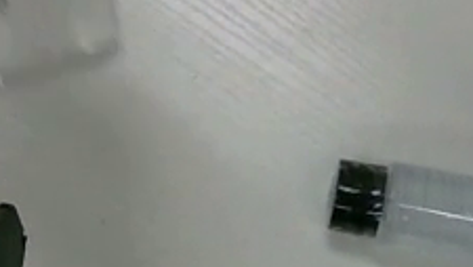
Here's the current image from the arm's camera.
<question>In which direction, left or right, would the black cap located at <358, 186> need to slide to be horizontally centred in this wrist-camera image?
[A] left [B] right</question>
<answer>A</answer>
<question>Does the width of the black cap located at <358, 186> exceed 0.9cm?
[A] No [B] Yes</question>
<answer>B</answer>
